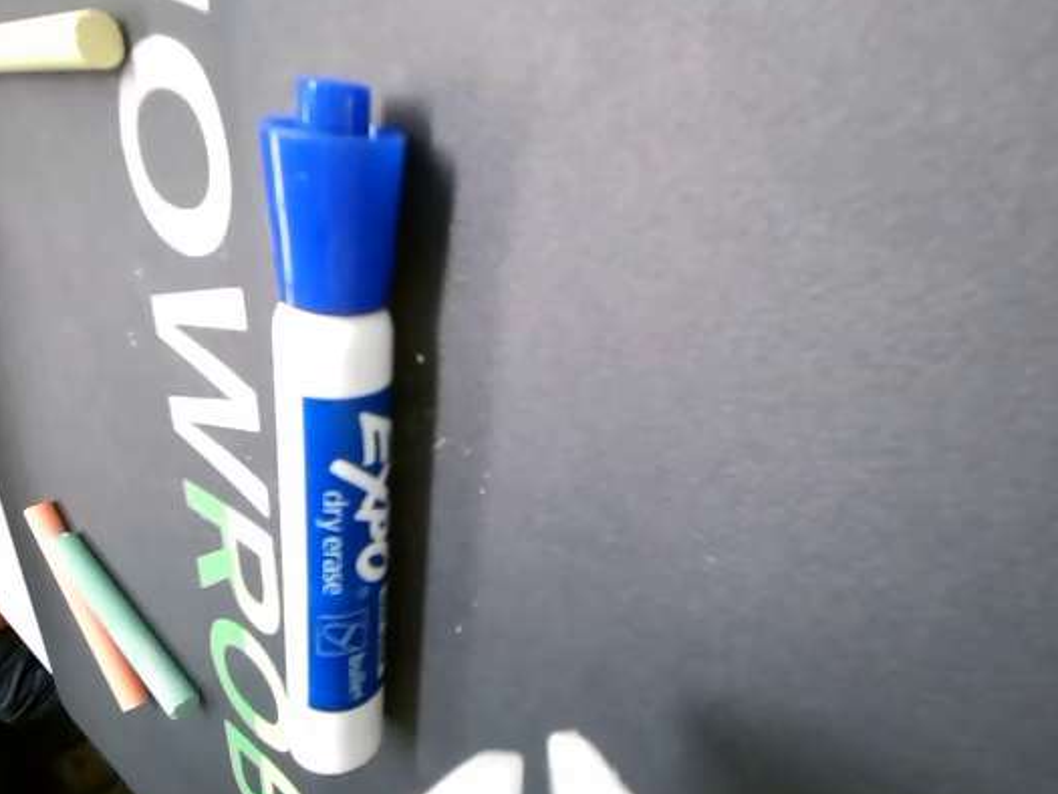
Any idea how wide the marker at pixel [333, 168] is (inches)?
roughly 0.6 inches
